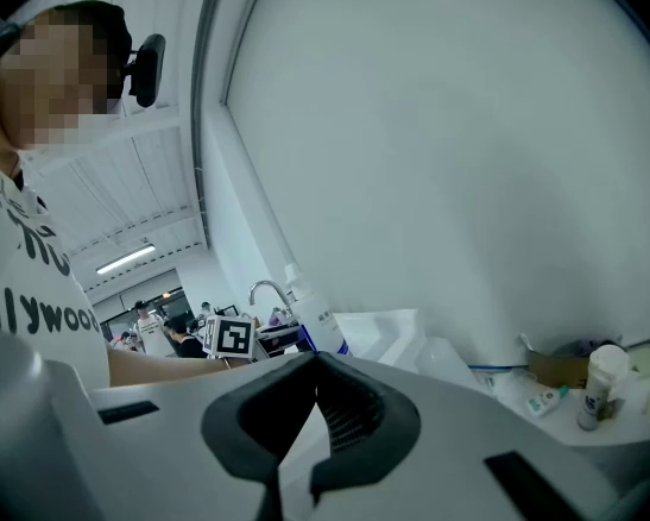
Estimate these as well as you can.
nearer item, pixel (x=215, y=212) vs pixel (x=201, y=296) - pixel (x=215, y=212)
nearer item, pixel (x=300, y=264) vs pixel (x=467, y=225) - pixel (x=467, y=225)
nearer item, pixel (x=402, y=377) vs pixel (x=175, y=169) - pixel (x=402, y=377)
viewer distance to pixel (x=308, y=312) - 27.6 cm
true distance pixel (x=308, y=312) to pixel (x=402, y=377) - 21.5 cm
